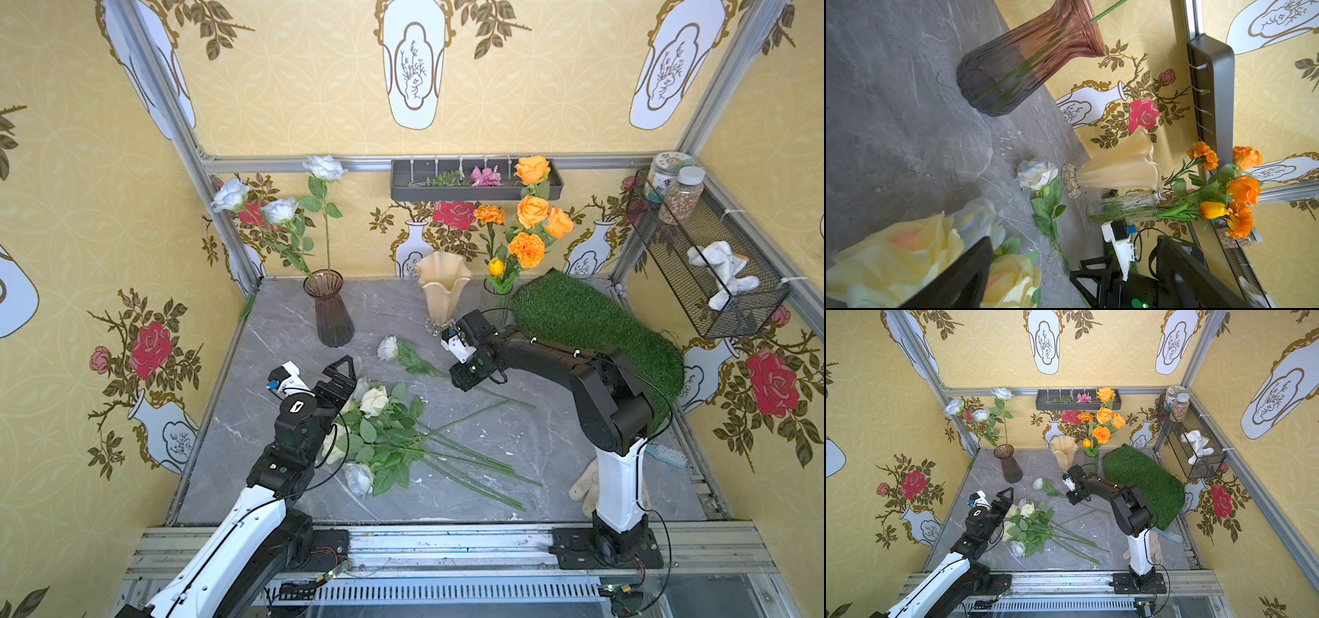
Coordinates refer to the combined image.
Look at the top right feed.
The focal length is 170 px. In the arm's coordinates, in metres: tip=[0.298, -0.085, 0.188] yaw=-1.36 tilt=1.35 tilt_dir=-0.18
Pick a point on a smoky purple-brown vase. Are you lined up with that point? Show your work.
Smoky purple-brown vase: at (1018, 67)
Where the gripper would land if lowered straight down: (914, 265)
Gap right in the image ≈ -0.023 m (measured in the arm's xy plane; from this camera angle, the point appears right of the landing spot)
Gap up in the image ≈ 0.213 m
Image right, in the arm's axes = (cos(yaw), sin(yaw)) = (cos(-1.36), sin(-1.36)) = (0.209, -0.978)
Image up, in the arm's axes = (-sin(yaw), cos(yaw)) = (0.978, 0.209)
Move = gap right × image right + gap up × image up = -0.023 × (0.209, -0.978) + 0.213 × (0.978, 0.209) = (0.204, 0.067) m
Target = tip + move = (0.298, -0.085) + (0.204, 0.067) = (0.502, -0.018) m
Length of the move = √(0.204² + 0.067²) = 0.215 m
Lined up (within 0.02 m)? 0.215 ≥ 0.02, so no
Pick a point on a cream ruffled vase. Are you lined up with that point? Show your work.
Cream ruffled vase: at (1116, 168)
Where the gripper would land if lowered straight down: (914, 265)
Gap right in the image ≈ 0.240 m
Gap up in the image ≈ 0.183 m
Image right, in the arm's axes = (cos(yaw), sin(yaw)) = (cos(-1.36), sin(-1.36)) = (0.209, -0.978)
Image up, in the arm's axes = (-sin(yaw), cos(yaw)) = (0.978, 0.209)
Move = gap right × image right + gap up × image up = 0.240 × (0.209, -0.978) + 0.183 × (0.978, 0.209) = (0.229, -0.196) m
Target = tip + move = (0.298, -0.085) + (0.229, -0.196) = (0.527, -0.281) m
Length of the move = √(0.229² + (-0.196)²) = 0.301 m
Lined up (within 0.02 m)? 0.301 ≥ 0.02, so no
